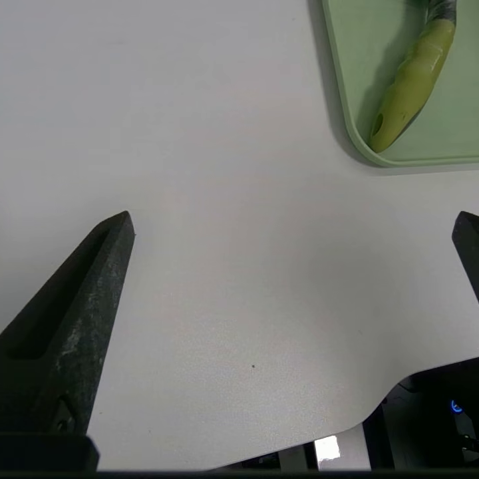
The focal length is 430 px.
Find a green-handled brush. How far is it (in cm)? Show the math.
Location: (408, 94)
Edges: (398, 67), (434, 84)
Size in pixels = sqrt((434 - 398)**2 + (84 - 67)**2) = 40 px
Real size ~ 2.7 cm
Distance = focal length * real size / size in pixels = 430 * 2.7 / 40 = 29.0 cm
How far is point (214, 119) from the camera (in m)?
0.280
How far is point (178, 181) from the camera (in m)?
0.266
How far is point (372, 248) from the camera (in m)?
0.298
